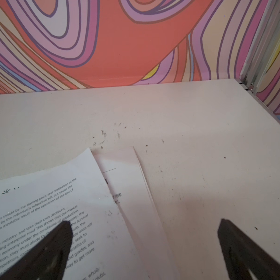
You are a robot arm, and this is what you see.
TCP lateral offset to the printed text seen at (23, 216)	left by 13.4 cm
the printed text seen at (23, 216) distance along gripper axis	6.2 cm
